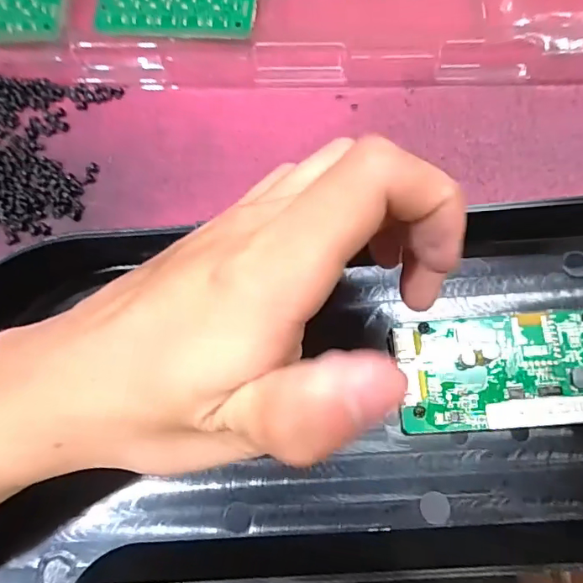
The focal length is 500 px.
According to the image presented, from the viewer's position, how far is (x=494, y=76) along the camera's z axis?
27.0 cm

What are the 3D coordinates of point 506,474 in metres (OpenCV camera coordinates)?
(0.090, 0.077, 0.207)

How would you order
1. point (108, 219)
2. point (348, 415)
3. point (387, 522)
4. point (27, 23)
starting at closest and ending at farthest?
point (348, 415) → point (387, 522) → point (108, 219) → point (27, 23)

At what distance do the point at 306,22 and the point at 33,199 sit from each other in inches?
7.10

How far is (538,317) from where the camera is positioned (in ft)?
0.716

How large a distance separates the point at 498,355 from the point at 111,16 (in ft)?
0.926

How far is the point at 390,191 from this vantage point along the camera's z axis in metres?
0.118

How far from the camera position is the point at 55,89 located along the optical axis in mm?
280

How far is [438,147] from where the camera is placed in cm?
26.1

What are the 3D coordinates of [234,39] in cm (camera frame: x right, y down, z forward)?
(-3.2, -14.3, 28.1)

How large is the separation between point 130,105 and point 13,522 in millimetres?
213

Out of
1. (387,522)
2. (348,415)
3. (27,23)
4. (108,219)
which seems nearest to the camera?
(348,415)

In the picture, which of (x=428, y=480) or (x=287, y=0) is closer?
(x=428, y=480)

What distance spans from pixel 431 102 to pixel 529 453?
0.184 metres

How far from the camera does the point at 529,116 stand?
0.263m

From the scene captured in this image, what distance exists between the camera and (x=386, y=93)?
10.70 inches

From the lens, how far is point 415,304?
16.3 cm

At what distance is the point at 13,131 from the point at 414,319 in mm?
237

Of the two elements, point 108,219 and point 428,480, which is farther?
point 108,219

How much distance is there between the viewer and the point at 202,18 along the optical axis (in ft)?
0.933

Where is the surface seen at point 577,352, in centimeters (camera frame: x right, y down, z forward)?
(12.4, 2.6, 21.2)

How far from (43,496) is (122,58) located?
232mm

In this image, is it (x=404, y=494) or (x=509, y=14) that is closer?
(x=404, y=494)
